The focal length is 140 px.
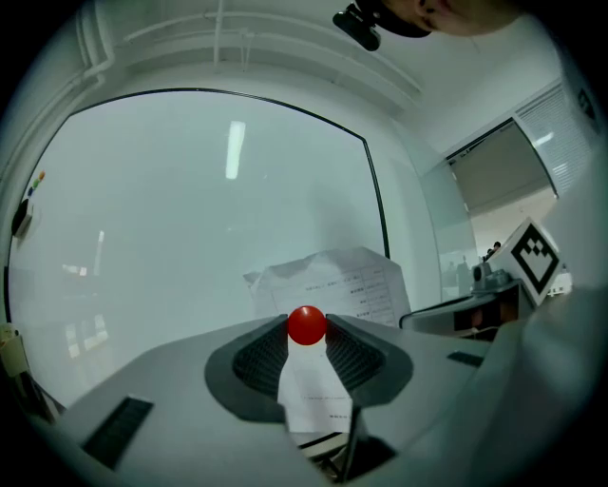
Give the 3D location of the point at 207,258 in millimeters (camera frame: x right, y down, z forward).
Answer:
(-140, 21, 183)

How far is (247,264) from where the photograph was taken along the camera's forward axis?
0.675 feet

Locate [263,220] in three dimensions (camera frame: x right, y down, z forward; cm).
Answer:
(-6.8, -3.9, 22.9)

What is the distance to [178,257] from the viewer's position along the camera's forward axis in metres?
0.17

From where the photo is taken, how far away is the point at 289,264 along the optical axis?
0.760 ft

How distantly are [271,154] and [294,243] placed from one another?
18.8cm

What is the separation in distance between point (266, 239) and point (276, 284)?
75 millimetres

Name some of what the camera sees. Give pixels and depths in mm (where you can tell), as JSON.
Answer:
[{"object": "magnet", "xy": [306, 324], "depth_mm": 100}, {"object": "paper", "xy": [332, 284]}]

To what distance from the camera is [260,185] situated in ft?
0.78

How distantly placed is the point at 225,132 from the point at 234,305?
0.32 m

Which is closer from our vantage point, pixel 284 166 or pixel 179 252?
pixel 179 252

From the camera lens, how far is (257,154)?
24.7 centimetres

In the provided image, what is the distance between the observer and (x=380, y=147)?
501 mm

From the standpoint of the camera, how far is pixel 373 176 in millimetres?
400

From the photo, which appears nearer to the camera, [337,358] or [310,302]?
[337,358]

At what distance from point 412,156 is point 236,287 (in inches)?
45.30

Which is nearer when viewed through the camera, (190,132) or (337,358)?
(337,358)

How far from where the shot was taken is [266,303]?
0.674 ft
